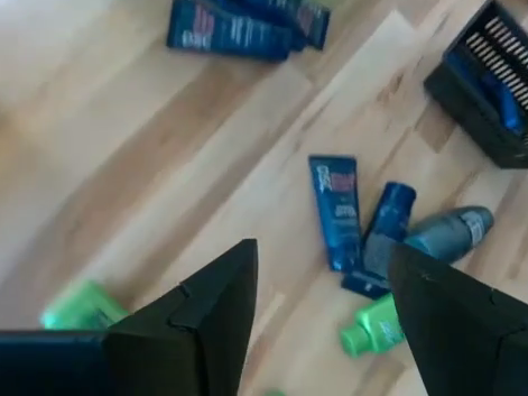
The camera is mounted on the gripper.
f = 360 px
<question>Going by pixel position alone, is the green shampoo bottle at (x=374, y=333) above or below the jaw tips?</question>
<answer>below</answer>
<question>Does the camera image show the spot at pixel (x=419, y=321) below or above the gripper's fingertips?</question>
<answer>below</answer>
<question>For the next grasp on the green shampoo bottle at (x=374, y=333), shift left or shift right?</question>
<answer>right</answer>
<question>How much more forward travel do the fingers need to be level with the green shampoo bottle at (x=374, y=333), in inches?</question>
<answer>5.4</answer>
